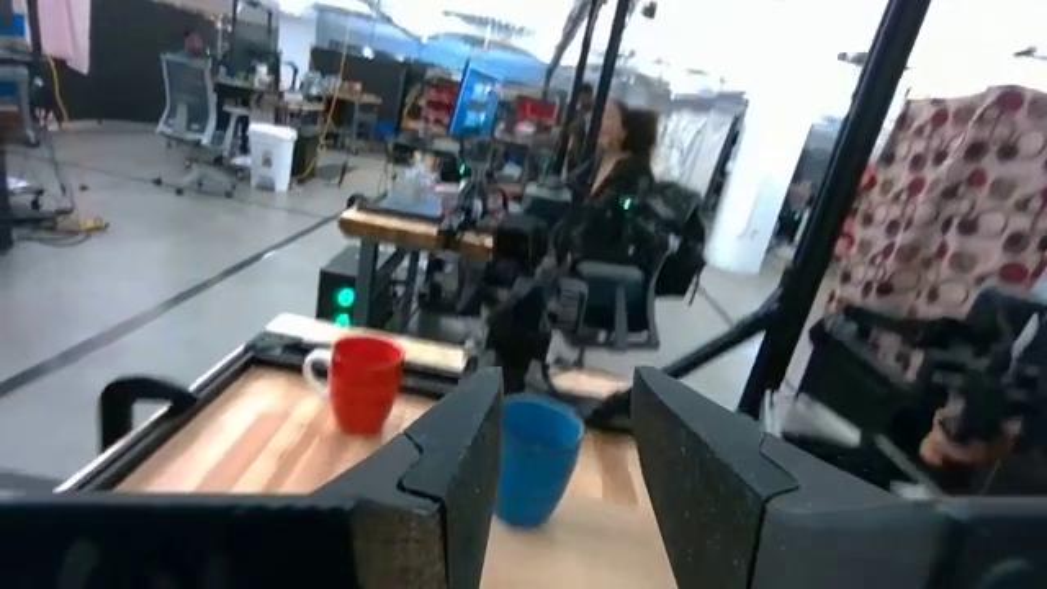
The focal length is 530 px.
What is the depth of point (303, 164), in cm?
561.5
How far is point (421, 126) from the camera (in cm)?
325.0
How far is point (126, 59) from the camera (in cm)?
485.9
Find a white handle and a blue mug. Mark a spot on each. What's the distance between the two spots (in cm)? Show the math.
White handle: pixel (314, 382), depth ≈ 68.8 cm
Blue mug: pixel (543, 427), depth ≈ 51.1 cm
Offset in the image plane ≈ 29.3 cm
Depth offset = 68.8 - 51.1 = 17.7 cm
Straight-line distance = sqrt(offset in the image plane^2 + depth offset^2) = sqrt(29.3^2 + 17.7^2) = 34.2 cm
